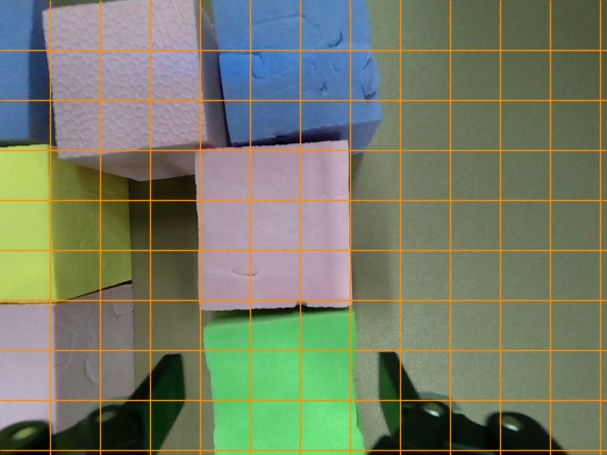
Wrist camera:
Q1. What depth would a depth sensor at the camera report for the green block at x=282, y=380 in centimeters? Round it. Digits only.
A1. 14

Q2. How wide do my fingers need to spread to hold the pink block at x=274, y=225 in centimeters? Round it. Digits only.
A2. 6

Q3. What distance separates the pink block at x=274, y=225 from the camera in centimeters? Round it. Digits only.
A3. 14

